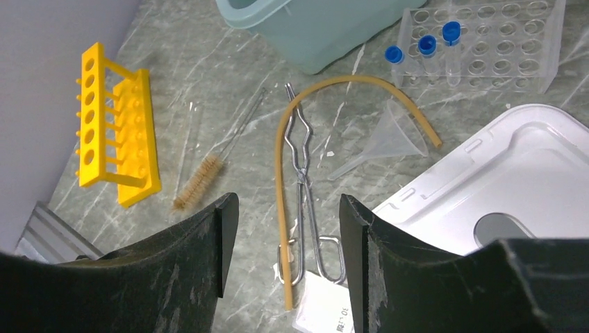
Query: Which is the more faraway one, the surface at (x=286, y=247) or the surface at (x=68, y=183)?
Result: the surface at (x=68, y=183)
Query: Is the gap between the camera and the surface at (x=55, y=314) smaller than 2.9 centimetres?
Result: no
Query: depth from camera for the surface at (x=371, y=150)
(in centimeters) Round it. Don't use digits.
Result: thirty-two centimetres
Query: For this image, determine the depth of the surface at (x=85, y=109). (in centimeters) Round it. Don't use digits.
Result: forty-two centimetres
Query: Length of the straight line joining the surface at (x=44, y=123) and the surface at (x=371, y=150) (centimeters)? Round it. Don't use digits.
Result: fifty-nine centimetres
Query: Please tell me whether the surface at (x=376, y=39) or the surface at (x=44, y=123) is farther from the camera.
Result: the surface at (x=44, y=123)
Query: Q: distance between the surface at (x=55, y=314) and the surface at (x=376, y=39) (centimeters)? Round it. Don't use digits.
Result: thirty-eight centimetres
